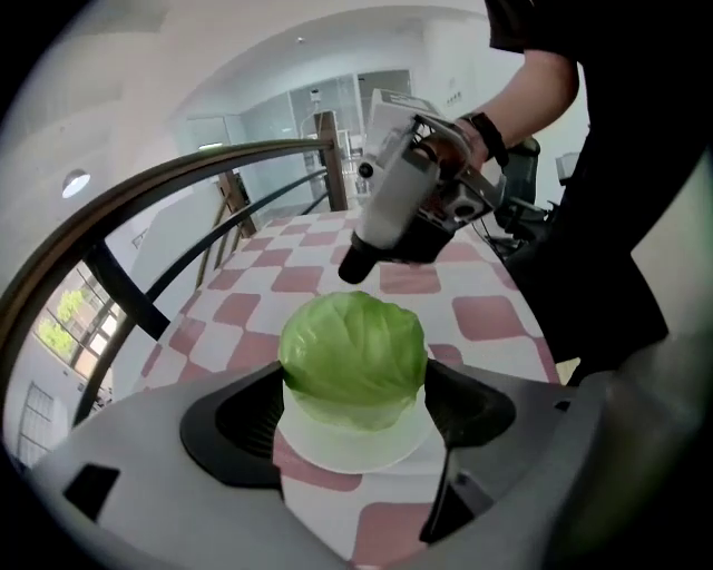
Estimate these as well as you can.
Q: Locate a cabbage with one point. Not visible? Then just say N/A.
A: [351, 356]
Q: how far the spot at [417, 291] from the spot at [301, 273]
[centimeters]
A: ~18.4 cm
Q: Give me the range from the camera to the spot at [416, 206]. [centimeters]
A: ~8.3 cm
